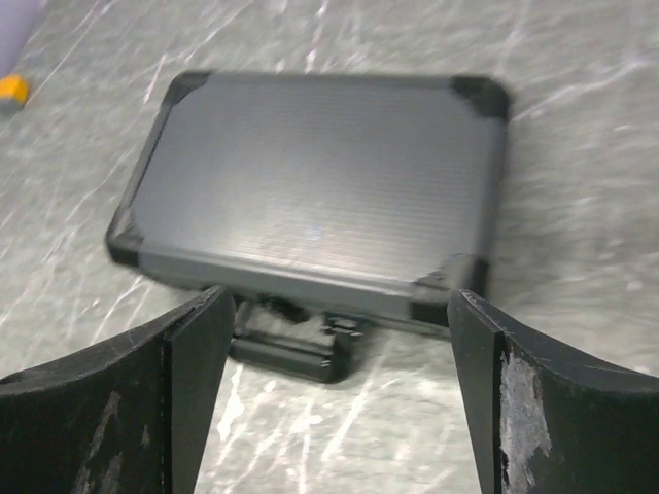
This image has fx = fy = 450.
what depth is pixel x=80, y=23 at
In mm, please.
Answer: 710 mm.
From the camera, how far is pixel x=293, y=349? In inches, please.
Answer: 15.6 in.
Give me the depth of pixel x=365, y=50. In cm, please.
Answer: 52.4 cm.
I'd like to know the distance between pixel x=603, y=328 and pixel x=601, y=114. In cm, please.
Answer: 20.7 cm.
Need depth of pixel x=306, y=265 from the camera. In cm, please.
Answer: 33.6 cm.
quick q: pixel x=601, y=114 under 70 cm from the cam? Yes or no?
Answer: Yes.
